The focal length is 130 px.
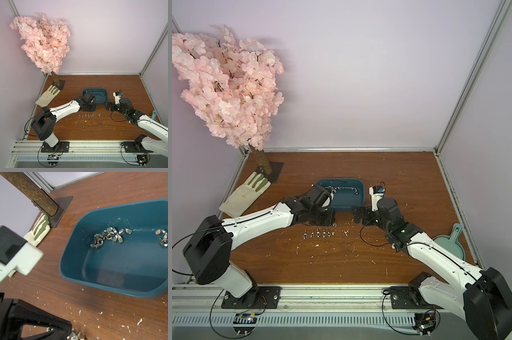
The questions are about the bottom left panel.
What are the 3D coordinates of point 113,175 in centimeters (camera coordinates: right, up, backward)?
(11.4, 27.9, -48.7)

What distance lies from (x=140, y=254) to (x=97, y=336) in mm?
178

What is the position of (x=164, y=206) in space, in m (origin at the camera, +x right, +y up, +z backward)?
(0.139, 0.082, -0.202)

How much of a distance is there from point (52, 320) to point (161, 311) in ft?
0.546

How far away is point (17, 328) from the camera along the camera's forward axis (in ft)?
0.546

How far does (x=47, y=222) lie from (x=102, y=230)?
33.9cm

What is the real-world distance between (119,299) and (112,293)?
21 mm

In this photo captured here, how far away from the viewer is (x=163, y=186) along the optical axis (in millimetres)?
302

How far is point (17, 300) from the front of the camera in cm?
18.3

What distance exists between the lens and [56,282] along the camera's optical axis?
1.340 feet

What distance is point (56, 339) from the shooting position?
0.086 metres

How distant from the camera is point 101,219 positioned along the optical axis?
0.324 metres

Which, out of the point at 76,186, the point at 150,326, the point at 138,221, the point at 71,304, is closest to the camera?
the point at 150,326

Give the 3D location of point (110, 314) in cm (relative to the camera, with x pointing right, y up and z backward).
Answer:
(5.2, -10.9, -24.6)

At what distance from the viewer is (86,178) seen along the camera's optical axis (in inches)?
24.22

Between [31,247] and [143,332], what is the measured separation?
7.87 inches

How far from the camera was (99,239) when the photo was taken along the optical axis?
0.349m

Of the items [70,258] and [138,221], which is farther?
[70,258]

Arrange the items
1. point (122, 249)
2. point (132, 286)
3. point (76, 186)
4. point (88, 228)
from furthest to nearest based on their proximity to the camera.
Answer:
1. point (76, 186)
2. point (88, 228)
3. point (122, 249)
4. point (132, 286)

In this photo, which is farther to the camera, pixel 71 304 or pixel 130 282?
pixel 71 304

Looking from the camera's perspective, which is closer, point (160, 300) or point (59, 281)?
point (160, 300)

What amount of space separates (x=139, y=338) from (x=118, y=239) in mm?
202

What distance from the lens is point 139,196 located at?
34.5 centimetres
